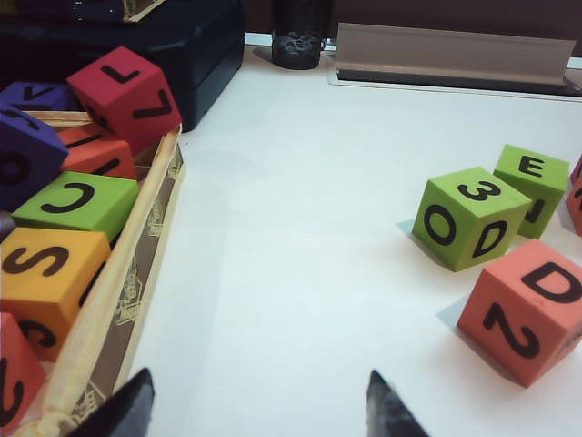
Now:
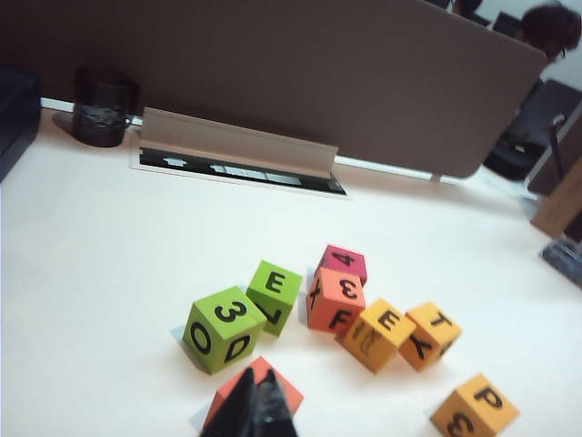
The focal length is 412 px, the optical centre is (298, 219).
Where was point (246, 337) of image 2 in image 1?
[503, 223]
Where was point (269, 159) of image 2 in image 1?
[482, 68]
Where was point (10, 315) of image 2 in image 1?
[235, 200]
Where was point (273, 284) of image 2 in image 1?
[528, 168]
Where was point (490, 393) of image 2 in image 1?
out of view
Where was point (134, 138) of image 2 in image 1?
[329, 61]
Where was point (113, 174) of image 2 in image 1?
[314, 90]
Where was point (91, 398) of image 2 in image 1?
[321, 278]
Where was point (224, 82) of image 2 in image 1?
out of view
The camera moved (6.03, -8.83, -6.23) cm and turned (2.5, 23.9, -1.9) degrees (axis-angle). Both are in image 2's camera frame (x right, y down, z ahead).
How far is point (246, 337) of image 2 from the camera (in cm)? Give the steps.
Match in image 1: (503, 223)
Lens distortion: small
Without the rotation = (503, 223) rotated by (-2.5, -23.9, 1.9) degrees = (316, 243)
Shift in y = 243 - 337 = -94 px
Pixels from centre = 243 - 219 = 24 px
Depth = (focal length * move down - pixels from centre * move ahead) / shift = (412 * (-8.83) - 24 * (-6.23)) / (-94) = (-3637.96 - (-149.52)) / (-94) = -3488.44 / (-94) = 37.1 cm
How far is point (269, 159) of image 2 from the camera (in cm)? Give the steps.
Match in image 1: (482, 68)
Lens distortion: small
Without the rotation = (482, 68) rotated by (-2.5, -23.9, 1.9) degrees = (302, 103)
Shift in y = 103 - 159 = -56 px
Pixels from centre = 103 - 219 = -116 px
Depth = (focal length * move down - pixels from centre * move ahead) / shift = (412 * (-8.83) - (-116) * (-6.23)) / (-56) = (-3637.96 - 722.68) / (-56) = -4360.64 / (-56) = 77.9 cm
